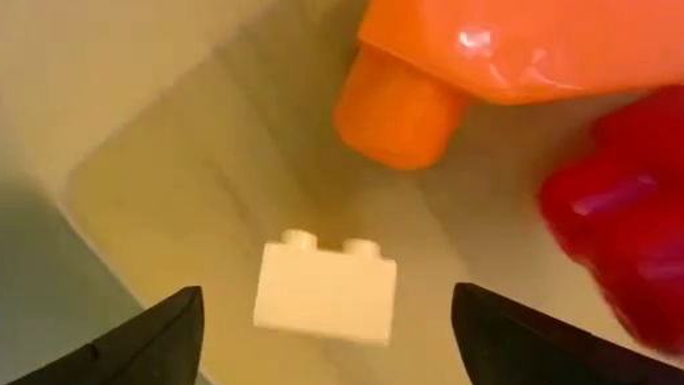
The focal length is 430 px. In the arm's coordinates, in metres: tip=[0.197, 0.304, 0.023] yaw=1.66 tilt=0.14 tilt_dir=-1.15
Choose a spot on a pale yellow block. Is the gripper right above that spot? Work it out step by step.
Pale yellow block: pixel (324, 286)
Where the gripper would land: (339, 309)
Offset right in the picture ≈ -0.004 m
Offset up in the picture ≈ 0.010 m
Picture right, in the arm's axes = (cos(yaw), sin(yaw)) = (cos(1.66), sin(1.66)) = (-0.089, 0.996)
Picture up, in the arm's axes = (-sin(yaw), cos(yaw)) = (-0.996, -0.089)
Move = offset right · picture right + offset up · picture up = -0.004 · (-0.089, 0.996) + 0.010 · (-0.996, -0.089) = (-0.010, -0.005) m
New position = tip + move = (0.197, 0.304) + (-0.010, -0.005) = (0.187, 0.299) m
Distance to move = √((-0.010)² + (-0.005)²) = 0.011 m
Lined up (within 0.02 m)? 0.011 < 0.02, so yes
